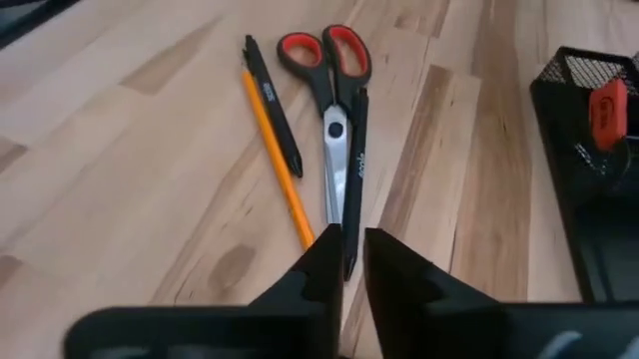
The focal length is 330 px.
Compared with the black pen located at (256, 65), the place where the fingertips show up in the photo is lower.
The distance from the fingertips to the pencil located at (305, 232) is 7.6 cm.
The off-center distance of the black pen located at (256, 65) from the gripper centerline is 6.5 cm to the left.
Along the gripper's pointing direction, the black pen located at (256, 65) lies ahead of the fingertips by 17.2 cm.
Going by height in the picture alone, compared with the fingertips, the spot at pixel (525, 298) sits lower.
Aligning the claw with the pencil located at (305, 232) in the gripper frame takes 2.2 cm to the left and 3.5 cm down.
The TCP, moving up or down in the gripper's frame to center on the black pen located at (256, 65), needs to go 5.2 cm up.
